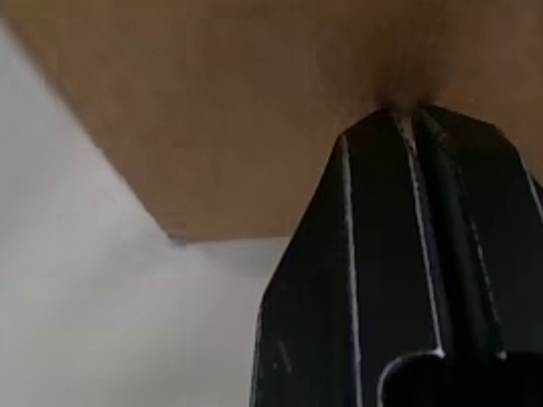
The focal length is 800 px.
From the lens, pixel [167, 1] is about 8 cm away.
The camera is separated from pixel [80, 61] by 9 cm.
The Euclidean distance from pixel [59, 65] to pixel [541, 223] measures 5 cm.
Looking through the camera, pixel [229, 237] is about 13 cm away.
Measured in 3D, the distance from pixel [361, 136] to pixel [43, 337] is 7 cm.
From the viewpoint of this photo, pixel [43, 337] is 13 cm away.
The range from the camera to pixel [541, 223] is 7 cm.
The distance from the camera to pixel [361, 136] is 8 cm.
